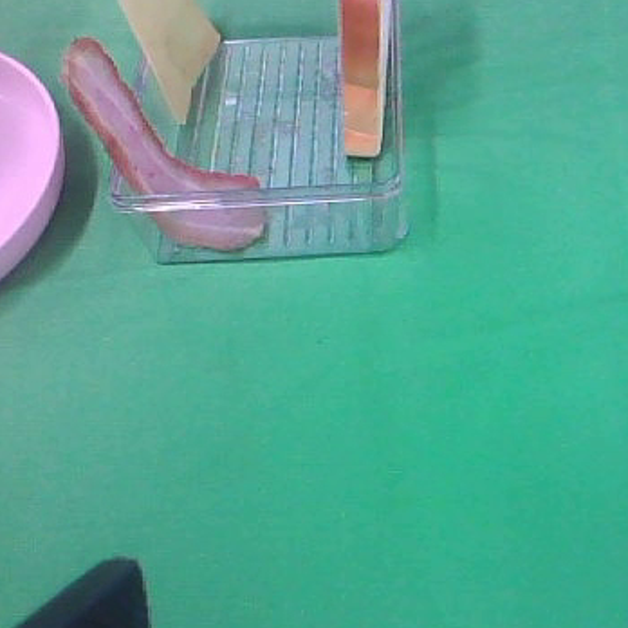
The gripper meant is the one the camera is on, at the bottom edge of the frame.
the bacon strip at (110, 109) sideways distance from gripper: left 5 inches
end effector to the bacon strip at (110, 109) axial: 12 inches
